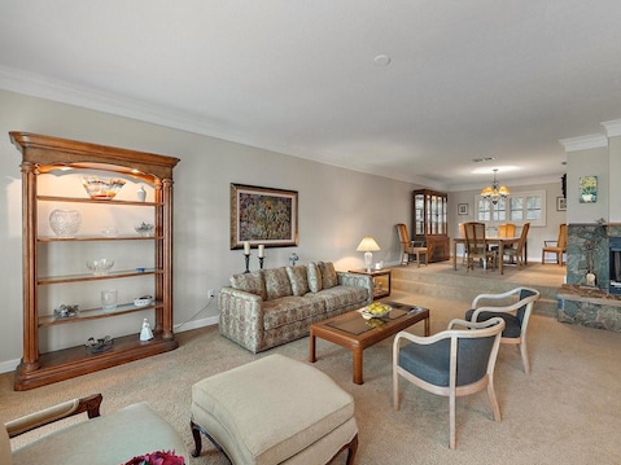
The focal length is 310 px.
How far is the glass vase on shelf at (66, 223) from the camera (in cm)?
285.2
